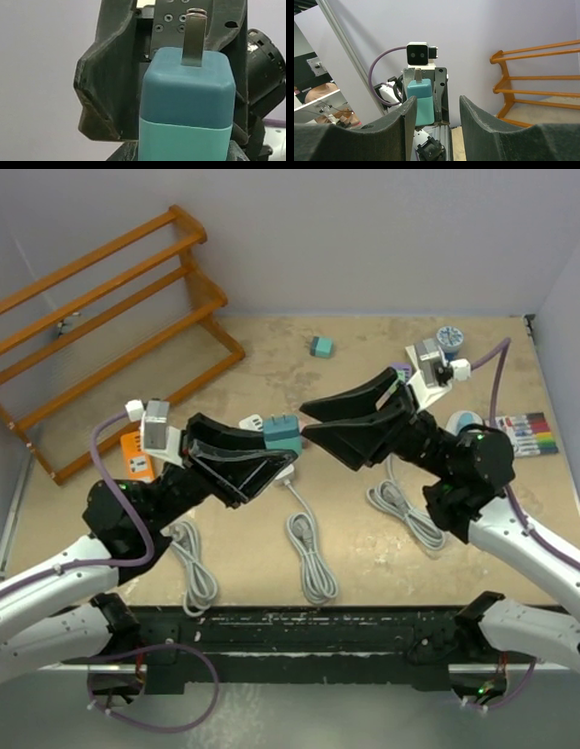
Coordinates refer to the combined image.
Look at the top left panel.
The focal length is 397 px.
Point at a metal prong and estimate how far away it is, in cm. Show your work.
Position in the image: (194, 39)
Endpoints: (192, 66), (196, 9)
Size in the image = sqrt((196 - 192)^2 + (66 - 9)^2) = 57 px
Physical size ≈ 1.8 cm
Distance from the camera = focal length * physical size / size in the image = 397 * 1.8 / 57 = 12.5 cm
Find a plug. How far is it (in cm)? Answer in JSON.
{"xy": [186, 135], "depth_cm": 11.3}
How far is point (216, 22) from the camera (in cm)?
22.4
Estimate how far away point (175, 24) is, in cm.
25.2
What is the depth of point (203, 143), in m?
0.11
